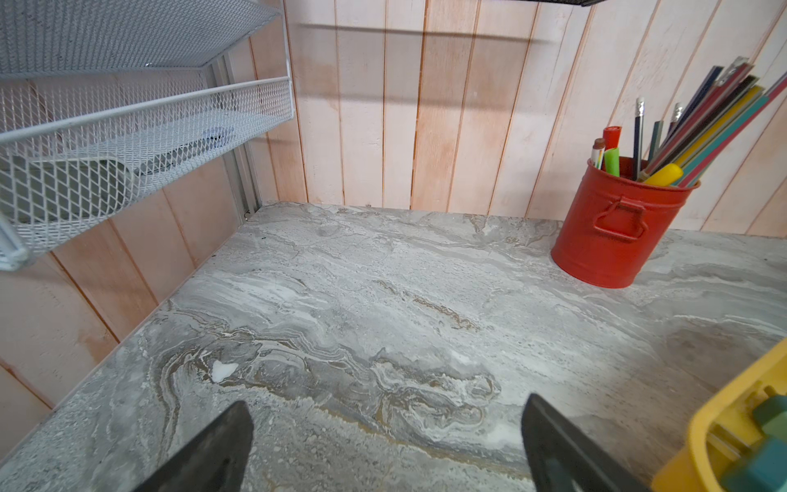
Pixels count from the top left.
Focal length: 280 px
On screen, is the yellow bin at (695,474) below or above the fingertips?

Below.

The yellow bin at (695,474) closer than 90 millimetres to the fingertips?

Nope.

